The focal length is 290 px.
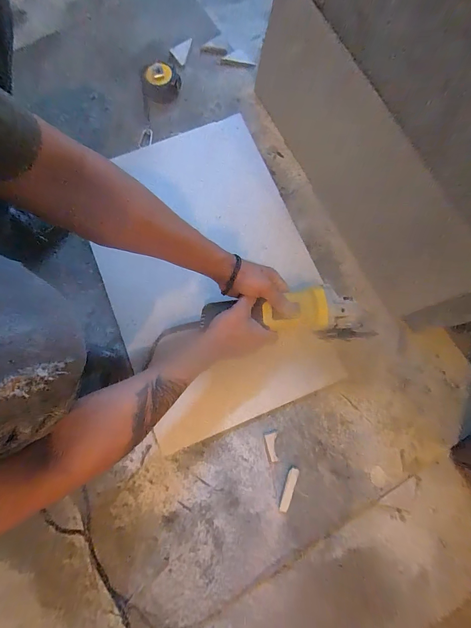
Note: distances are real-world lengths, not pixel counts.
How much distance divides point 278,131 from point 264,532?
0.79 m

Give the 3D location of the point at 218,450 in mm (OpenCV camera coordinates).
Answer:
(-30, 245, 512)

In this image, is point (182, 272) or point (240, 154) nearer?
point (182, 272)

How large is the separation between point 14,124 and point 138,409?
0.977 feet

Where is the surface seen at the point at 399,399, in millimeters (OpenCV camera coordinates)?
(303, 158, 526)

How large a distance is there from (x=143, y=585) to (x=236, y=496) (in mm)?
201

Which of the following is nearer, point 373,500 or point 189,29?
point 373,500

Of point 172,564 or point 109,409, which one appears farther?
point 172,564

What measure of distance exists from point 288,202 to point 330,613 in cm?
73.6

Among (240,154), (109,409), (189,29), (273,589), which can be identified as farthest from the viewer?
(189,29)

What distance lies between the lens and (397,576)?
0.47 metres

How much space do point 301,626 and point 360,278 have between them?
59.4 cm

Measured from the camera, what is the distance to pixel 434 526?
48.9cm

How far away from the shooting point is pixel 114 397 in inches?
13.63

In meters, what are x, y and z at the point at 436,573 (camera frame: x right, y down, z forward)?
(0.334, 0.432, 0.475)

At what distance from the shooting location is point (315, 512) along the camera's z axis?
484 mm

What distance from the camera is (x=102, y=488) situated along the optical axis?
1.644 ft

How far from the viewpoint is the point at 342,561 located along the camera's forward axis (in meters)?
0.48

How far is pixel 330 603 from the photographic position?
0.46 m

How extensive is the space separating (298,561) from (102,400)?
42.5 cm

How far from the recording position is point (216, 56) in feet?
2.21

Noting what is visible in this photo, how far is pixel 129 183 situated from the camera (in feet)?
1.06

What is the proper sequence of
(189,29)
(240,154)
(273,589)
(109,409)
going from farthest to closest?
(189,29) → (240,154) → (273,589) → (109,409)
